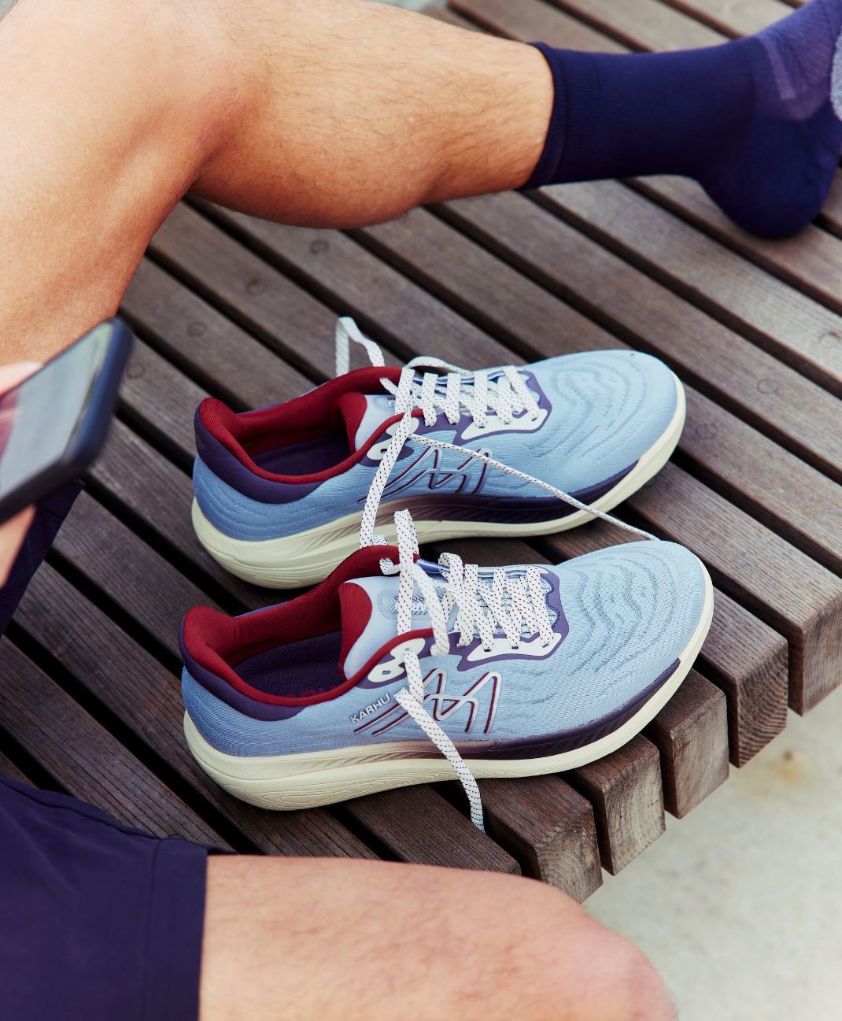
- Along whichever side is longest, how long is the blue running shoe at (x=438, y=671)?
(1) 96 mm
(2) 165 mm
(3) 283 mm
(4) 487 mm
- 3
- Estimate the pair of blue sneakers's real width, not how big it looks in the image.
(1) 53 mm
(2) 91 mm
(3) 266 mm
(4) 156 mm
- 3
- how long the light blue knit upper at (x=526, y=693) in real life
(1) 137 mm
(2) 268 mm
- 2
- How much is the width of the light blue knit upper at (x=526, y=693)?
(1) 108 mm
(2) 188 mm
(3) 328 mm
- 1
